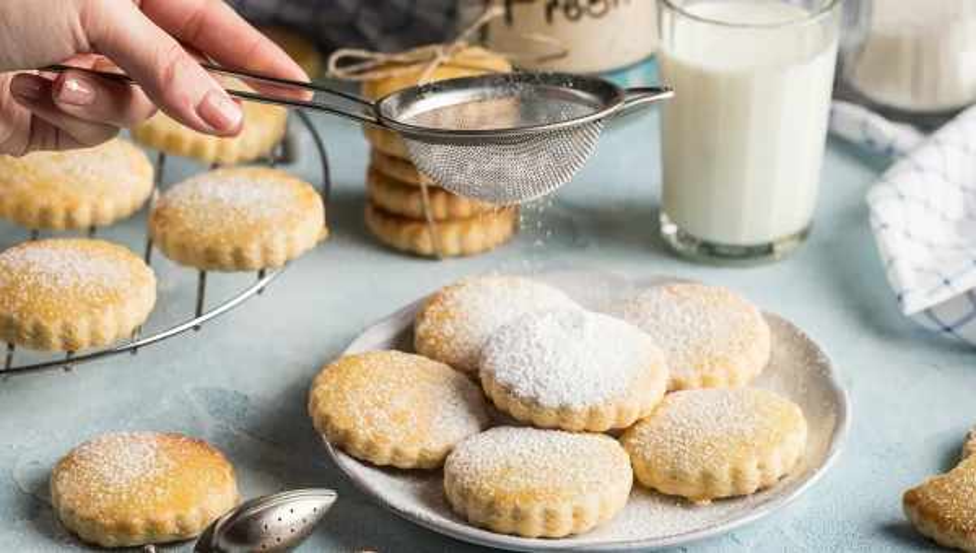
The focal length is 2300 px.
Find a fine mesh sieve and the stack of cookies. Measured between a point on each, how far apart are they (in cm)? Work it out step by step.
Fine mesh sieve: pixel (480, 124), depth ≈ 68.8 cm
Stack of cookies: pixel (417, 194), depth ≈ 78.8 cm
Difference across the image ≈ 2.8 cm
Depth difference = 78.8 − 68.8 = 10.0 cm
Total distance = √(difference across the image² + depth difference²) = √(2.8² + 10.0²) = 10.4 cm
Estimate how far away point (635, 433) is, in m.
0.663
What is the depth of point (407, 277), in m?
0.791
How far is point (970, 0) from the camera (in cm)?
83.2
